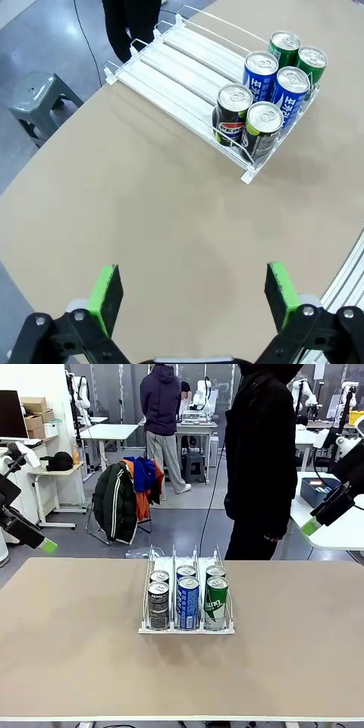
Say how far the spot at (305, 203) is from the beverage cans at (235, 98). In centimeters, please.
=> 22.0
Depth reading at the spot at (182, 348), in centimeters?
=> 38.3
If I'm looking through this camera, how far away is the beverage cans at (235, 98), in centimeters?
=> 38.0
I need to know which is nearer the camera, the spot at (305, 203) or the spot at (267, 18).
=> spot at (305, 203)
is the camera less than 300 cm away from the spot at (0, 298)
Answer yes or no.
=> Yes.
